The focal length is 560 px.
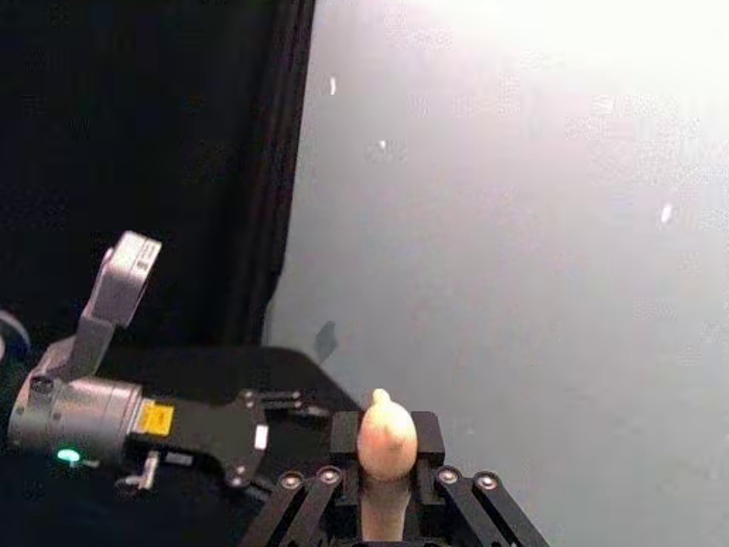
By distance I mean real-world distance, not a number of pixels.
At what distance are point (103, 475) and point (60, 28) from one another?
618 mm

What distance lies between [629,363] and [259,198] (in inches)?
27.25

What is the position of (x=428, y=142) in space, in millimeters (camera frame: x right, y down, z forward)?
(82, -169, 708)

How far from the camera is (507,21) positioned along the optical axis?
0.602 metres

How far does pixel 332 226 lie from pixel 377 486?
0.764m

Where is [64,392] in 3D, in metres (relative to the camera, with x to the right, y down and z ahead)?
(-0.203, 0.080, 0.374)

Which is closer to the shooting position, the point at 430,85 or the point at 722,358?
the point at 722,358

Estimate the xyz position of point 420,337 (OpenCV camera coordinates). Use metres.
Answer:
(0.070, 0.080, 0.708)

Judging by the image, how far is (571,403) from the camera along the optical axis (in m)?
0.523

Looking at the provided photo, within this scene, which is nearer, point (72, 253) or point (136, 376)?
point (136, 376)

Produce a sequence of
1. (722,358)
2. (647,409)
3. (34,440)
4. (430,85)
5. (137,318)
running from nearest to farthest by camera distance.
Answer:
(34,440) → (722,358) → (647,409) → (430,85) → (137,318)

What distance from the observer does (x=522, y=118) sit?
58.4 centimetres

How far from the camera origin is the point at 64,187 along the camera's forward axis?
32.88 inches

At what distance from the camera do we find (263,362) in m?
0.886

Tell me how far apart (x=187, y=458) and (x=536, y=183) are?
1.348ft

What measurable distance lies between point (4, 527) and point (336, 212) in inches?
23.19

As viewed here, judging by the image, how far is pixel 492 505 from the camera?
0.128 meters

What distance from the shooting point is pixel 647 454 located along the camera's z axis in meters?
0.462

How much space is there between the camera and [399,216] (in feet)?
2.473

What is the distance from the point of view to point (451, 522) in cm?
13.1

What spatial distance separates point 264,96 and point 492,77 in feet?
1.576

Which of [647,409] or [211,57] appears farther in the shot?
[211,57]

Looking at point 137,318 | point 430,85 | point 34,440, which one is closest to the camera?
point 34,440
